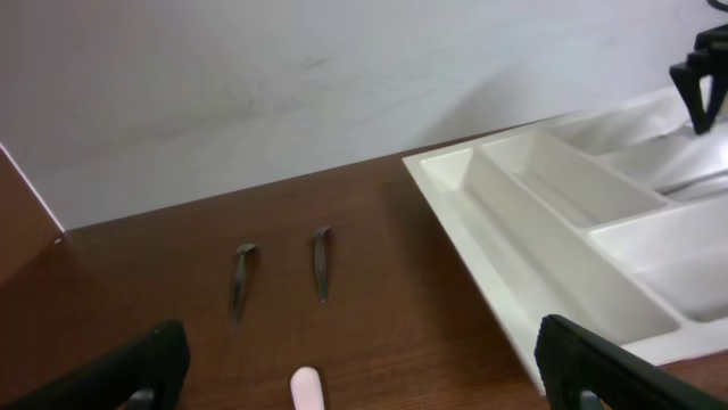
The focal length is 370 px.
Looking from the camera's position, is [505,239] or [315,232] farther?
[315,232]

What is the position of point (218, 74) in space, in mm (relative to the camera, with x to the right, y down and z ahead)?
(-224, -201, 562)

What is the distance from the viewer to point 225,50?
54.8cm

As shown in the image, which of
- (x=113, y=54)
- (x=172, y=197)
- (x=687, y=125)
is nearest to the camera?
(x=687, y=125)

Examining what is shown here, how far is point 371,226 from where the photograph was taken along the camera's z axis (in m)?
0.45

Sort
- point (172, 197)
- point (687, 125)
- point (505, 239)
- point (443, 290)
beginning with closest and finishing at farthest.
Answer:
point (443, 290)
point (505, 239)
point (687, 125)
point (172, 197)

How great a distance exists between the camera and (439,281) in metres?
0.34

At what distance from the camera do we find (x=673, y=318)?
0.21 metres

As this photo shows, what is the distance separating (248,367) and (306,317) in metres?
0.06

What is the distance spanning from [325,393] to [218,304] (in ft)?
0.56

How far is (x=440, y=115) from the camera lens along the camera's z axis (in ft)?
2.00

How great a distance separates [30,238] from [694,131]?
902 mm

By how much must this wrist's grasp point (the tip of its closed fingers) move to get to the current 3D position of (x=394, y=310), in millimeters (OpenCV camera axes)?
(26, 58, 232)

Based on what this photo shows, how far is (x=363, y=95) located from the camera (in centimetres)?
58.7

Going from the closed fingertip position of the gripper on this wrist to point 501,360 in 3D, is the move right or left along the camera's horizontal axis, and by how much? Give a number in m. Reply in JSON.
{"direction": "right", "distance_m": 0.098}

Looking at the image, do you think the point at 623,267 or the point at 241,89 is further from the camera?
the point at 241,89

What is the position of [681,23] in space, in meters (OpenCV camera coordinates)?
(0.483, -0.279, 0.559)

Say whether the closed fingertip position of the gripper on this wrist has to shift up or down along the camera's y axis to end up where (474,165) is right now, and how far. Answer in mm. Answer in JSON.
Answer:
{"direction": "up", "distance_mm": 83}

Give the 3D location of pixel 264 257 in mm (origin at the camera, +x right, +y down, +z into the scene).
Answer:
(-122, 62, 443)

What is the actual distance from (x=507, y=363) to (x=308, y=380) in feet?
0.47

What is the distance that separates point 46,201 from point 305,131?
18.68 inches

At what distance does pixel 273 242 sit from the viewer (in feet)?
1.54

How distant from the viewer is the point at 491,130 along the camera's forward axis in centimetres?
62.4

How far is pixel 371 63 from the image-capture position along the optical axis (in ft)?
1.86

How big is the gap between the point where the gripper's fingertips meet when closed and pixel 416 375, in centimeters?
20.0

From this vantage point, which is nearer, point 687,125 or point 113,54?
point 687,125

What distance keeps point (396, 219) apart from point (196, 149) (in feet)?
1.23
